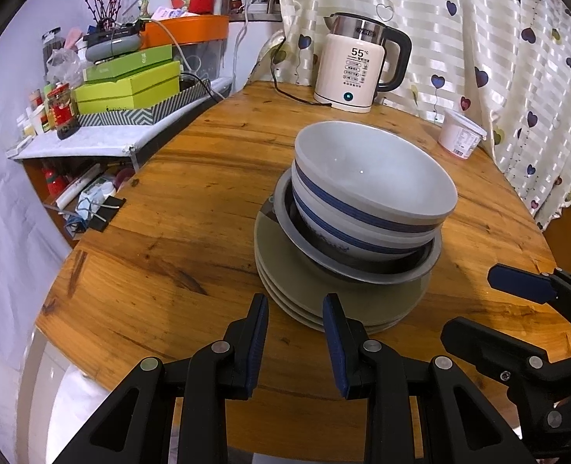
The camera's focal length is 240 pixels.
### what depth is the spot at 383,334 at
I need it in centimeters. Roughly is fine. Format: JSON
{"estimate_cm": 16}

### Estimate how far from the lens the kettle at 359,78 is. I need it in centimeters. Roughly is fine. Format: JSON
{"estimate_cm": 43}

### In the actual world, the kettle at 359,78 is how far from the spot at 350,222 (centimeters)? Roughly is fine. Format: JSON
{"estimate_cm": 47}

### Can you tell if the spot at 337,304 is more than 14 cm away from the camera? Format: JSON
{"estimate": false}

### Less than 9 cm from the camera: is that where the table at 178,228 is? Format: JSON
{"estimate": false}

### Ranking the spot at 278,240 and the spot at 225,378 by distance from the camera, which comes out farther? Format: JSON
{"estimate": "spot at 278,240"}

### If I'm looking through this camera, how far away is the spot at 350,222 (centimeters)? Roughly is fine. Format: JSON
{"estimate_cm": 12}

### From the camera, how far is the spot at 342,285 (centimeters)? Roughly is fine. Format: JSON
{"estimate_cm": 15}

